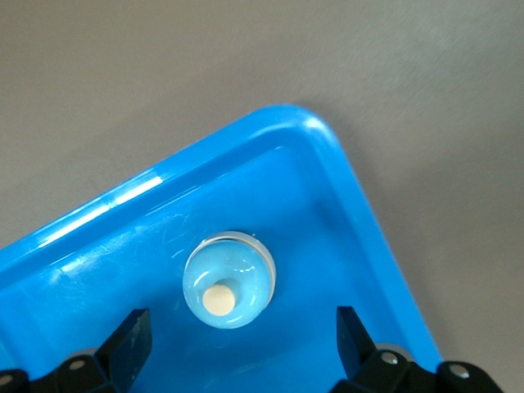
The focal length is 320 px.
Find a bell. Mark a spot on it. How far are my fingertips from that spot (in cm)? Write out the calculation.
Where the fingertips would meet: at (243, 313), depth ≈ 16.4 cm
Bell: at (228, 281), depth ≈ 19.5 cm
Forward = object depth - fingertip depth = 19.5 - 16.4 = 3.1 cm
Right of the fingertips ≈ -1.1 cm
Down from the fingertips ≈ -0.8 cm
Straight-line distance = √(forward² + right² + down²) = √(3.1² + (-1.1)² + (-0.8)²) = 3.4 cm
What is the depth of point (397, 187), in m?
0.215
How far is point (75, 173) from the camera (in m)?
0.235
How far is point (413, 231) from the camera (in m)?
0.218
